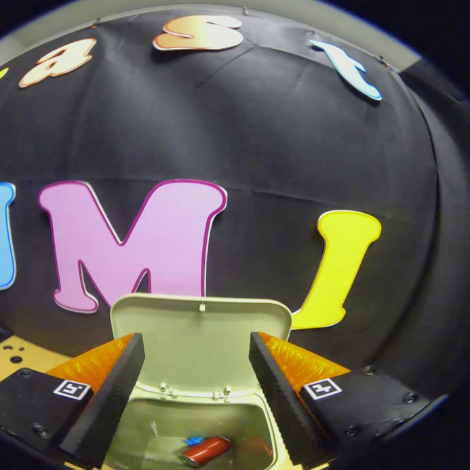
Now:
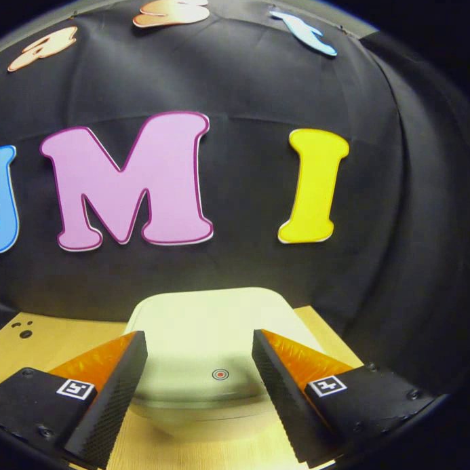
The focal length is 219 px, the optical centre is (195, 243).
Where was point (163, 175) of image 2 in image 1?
[167, 256]
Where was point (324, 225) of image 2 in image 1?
[336, 312]
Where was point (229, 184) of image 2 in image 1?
[240, 271]
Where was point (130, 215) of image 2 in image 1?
[128, 290]
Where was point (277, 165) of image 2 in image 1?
[299, 253]
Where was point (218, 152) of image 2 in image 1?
[234, 232]
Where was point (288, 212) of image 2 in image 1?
[301, 302]
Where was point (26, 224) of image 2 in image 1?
[23, 271]
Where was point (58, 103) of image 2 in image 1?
[61, 144]
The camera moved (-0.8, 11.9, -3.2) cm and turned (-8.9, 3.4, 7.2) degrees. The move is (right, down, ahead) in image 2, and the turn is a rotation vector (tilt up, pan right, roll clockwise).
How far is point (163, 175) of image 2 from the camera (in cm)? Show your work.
In image 1: (167, 256)
Lens distortion: too large to triangulate
Depth ≈ 39.0 cm
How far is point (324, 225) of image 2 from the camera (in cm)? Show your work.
In image 1: (336, 312)
Lens distortion: too large to triangulate
Depth ≈ 45.7 cm
